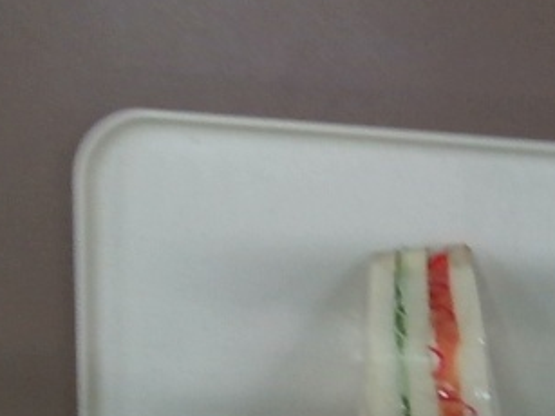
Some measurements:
the point at (235,9) distance to camera - 338 mm
the point at (317,270)–the point at (206,221) distance - 58 mm
camera depth of the point at (206,221) - 348 mm
the point at (311,331) depth (from camera) - 348 mm
